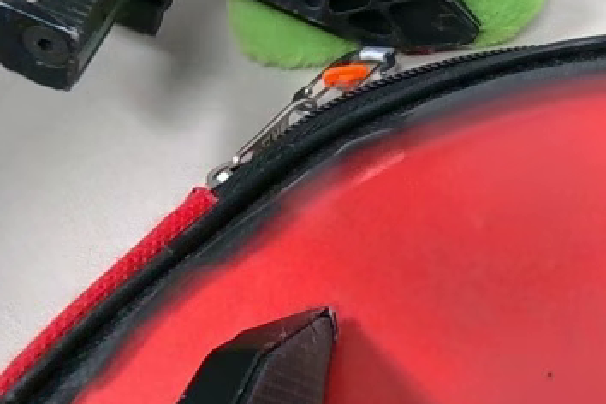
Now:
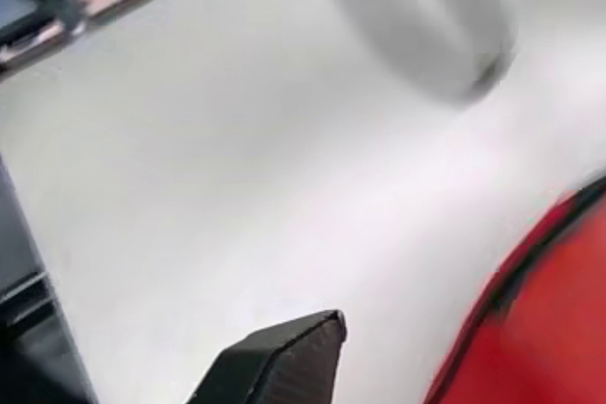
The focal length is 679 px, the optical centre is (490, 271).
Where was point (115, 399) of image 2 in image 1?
out of view
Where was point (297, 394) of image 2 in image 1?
on the gripper
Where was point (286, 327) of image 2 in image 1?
on the gripper
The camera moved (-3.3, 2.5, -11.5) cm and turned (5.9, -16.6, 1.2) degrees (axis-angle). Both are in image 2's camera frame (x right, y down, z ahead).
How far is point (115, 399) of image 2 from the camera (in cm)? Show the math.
Same point in image 1: out of view, so can't triangulate
Estimated depth ~ 27.4 cm
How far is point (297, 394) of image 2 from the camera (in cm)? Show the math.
Same point in image 1: it moves with the camera, so can't triangulate
Estimated depth ~ 8.3 cm
